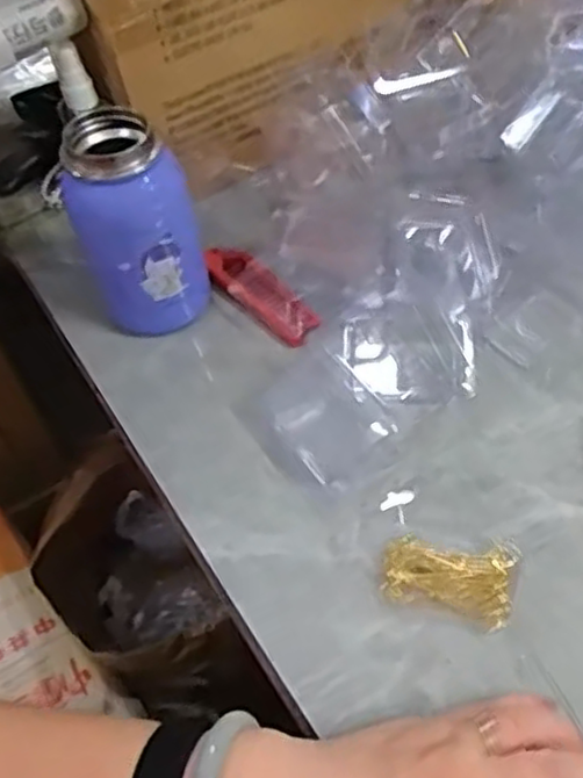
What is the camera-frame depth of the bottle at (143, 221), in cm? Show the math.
Edges: (91, 109), (179, 328)
True size parallel to the image plane: about 15.3 cm
Size in pixels = sqrt((179 - 91)^2 + (328 - 109)^2) = 236 px
Focal length: about 790 px
Distance = focal length * true size / size in pixels = 790 * 15.3 / 236 = 51.2 cm
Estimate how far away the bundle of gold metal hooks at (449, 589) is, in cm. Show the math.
Edges: (379, 573), (514, 590)
True size parallel to the image plane: about 7.4 cm
Size in pixels = sqrt((514 - 379)^2 + (590 - 573)^2) = 136 px
Distance = focal length * true size / size in pixels = 790 * 7.4 / 136 = 43.0 cm
